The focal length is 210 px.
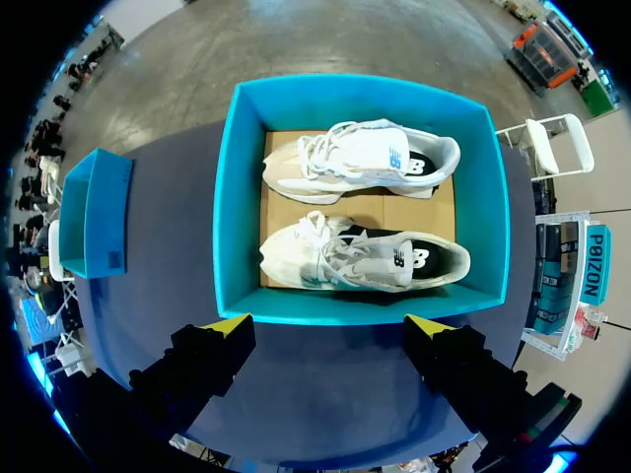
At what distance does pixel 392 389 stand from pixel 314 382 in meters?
0.169

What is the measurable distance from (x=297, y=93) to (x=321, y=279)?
0.256 m

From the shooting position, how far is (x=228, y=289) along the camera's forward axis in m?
0.217

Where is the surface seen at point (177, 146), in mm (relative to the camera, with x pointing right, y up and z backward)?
(-339, 216, -338)

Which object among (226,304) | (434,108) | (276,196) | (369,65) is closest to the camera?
(226,304)

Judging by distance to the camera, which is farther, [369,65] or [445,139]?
[369,65]

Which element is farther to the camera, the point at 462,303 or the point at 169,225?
the point at 169,225

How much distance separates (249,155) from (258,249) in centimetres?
15.4

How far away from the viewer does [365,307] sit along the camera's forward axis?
239 mm

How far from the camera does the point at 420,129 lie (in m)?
0.299

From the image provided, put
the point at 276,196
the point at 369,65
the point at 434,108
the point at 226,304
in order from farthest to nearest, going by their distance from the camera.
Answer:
the point at 369,65
the point at 276,196
the point at 434,108
the point at 226,304

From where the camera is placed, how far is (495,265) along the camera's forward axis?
8.95 inches

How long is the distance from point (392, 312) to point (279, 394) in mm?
328

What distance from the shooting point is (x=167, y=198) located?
1.114ft

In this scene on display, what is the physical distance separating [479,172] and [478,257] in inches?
5.36

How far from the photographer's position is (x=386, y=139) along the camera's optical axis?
225mm

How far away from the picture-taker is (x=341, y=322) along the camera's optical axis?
203 mm

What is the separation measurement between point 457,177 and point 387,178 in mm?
192

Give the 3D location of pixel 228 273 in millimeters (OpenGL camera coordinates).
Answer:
(-117, -36, -219)

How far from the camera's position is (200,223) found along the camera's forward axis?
34.0cm

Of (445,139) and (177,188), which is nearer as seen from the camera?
(445,139)

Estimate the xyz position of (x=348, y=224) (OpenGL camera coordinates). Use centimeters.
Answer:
(2.8, 2.6, -29.8)

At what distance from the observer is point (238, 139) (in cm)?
22.7
